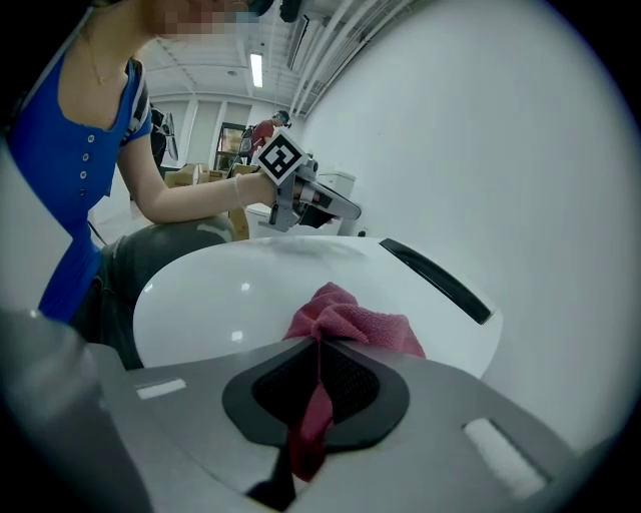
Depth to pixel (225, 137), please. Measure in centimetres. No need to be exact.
304
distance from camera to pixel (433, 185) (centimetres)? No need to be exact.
47
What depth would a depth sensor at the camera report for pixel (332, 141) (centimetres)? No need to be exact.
146
